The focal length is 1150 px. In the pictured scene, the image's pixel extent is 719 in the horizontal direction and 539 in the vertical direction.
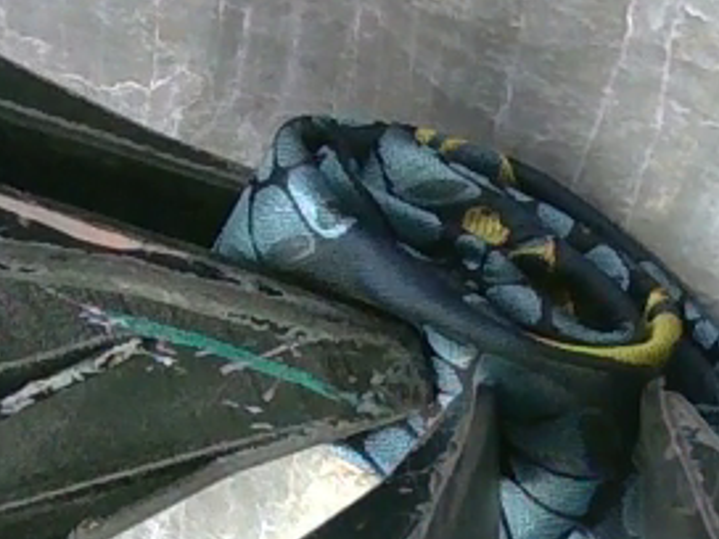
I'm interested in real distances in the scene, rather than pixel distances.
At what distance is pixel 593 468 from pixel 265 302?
4.7 centimetres

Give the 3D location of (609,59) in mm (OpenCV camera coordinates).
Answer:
(36, -30, 160)

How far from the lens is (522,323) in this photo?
0.474ft

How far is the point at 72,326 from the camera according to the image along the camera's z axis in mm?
142

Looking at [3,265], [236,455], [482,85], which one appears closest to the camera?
[3,265]

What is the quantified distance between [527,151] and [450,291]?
0.119ft

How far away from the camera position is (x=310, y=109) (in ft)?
0.67

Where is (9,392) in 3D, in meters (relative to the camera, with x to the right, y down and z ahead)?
(-0.041, 0.015, 0.146)

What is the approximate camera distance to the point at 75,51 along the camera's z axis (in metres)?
0.25

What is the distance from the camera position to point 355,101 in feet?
0.64

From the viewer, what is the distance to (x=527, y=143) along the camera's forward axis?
171 millimetres

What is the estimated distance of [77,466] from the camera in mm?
155

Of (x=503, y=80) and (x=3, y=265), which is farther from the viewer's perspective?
(x=503, y=80)

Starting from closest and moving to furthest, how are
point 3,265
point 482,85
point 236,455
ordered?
point 3,265, point 236,455, point 482,85

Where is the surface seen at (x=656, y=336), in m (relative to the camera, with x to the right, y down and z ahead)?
(0.039, 0.009, 0.145)

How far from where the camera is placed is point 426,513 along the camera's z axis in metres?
0.10

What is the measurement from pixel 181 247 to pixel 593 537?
0.07 metres

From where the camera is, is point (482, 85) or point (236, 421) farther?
point (482, 85)

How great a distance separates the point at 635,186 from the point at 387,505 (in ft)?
0.24

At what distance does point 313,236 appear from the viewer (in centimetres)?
14.8

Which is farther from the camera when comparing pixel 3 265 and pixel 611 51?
pixel 611 51

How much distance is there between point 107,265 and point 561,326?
0.06 meters
